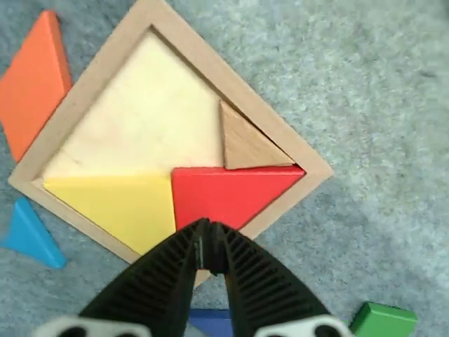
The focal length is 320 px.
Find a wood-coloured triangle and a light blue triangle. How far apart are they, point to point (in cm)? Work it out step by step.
Wood-coloured triangle: pixel (248, 144), depth ≈ 15.5 cm
Light blue triangle: pixel (28, 234), depth ≈ 17.7 cm
Difference across the image ≈ 13.1 cm
Depth difference = 17.7 − 15.5 = 2.2 cm
Straight-line distance = √(difference across the image² + depth difference²) = √(13.1² + 2.2²) = 13.3 cm
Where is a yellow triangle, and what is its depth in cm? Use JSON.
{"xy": [116, 207], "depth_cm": 16.8}
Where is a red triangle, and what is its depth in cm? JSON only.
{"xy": [228, 192], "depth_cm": 16.3}
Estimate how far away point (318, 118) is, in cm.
15.6
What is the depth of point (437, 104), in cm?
15.3
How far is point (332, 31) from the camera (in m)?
0.14
